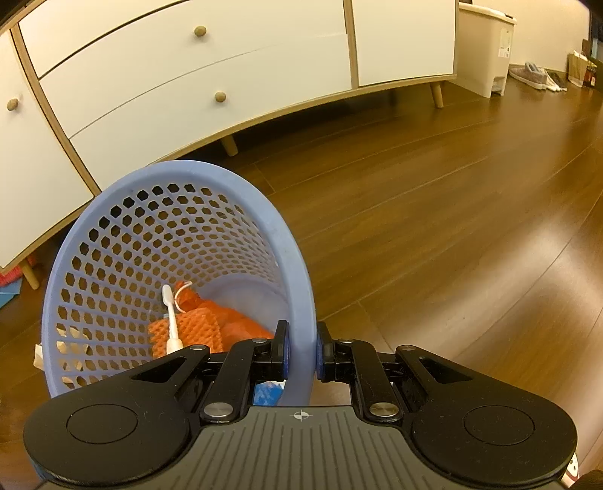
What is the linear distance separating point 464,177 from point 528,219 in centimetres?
16.5

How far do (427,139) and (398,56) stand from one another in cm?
22.6

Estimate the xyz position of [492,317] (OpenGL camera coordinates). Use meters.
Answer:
(0.271, -0.077, -0.319)

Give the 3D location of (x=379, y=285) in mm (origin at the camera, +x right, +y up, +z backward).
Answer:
(114, -33, -384)

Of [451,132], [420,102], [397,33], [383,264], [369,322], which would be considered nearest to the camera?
[369,322]

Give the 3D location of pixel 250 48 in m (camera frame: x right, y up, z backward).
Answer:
(-0.088, 0.392, -0.398)

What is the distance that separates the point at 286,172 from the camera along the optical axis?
0.581 metres

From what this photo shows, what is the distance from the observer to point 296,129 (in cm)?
70.3

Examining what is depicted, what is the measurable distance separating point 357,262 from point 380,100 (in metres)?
0.655

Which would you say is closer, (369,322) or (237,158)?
(369,322)

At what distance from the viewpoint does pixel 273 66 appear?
443mm

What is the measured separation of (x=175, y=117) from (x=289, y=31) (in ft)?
0.898

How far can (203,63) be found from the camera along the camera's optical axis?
15.16 inches

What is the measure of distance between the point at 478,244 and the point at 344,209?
243mm

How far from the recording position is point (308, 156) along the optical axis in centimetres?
60.7

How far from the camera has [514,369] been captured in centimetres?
26.8

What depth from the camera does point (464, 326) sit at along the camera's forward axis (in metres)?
0.322

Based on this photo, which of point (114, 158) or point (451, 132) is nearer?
point (114, 158)

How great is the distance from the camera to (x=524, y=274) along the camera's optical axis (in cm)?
34.3

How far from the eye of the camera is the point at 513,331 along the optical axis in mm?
299

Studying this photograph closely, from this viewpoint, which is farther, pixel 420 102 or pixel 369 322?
pixel 420 102

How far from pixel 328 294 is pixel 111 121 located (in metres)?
0.485

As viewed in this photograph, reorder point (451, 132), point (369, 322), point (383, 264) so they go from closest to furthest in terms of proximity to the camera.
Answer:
1. point (369, 322)
2. point (383, 264)
3. point (451, 132)
